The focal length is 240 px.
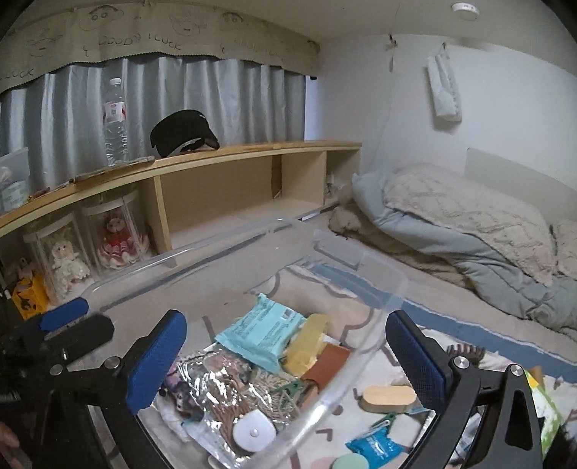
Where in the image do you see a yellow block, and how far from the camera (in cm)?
[309,348], 34.4 cm

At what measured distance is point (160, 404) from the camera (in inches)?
8.96

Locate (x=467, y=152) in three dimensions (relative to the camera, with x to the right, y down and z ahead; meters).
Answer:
(0.800, -0.379, 0.787)

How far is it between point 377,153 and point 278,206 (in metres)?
0.583

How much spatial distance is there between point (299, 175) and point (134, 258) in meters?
0.772

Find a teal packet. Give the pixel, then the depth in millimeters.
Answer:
(261, 332), 351 millimeters

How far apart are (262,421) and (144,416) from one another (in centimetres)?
19.2

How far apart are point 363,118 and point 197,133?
0.902 m

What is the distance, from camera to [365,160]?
115.5 centimetres

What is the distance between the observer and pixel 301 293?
521 millimetres

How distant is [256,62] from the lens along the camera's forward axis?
0.842 m

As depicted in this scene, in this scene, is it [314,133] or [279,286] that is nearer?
[279,286]

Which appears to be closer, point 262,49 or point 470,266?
point 470,266

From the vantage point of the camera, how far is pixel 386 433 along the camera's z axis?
0.228 m

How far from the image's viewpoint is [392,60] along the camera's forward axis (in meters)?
0.841

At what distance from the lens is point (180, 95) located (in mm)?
699

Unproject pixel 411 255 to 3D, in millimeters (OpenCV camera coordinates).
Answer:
(395, 65, 685)

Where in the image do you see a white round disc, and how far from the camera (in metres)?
(254, 432), 0.200 metres

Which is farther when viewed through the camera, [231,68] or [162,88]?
[231,68]

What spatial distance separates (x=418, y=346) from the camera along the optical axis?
7.7 cm

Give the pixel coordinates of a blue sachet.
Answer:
(376,446)
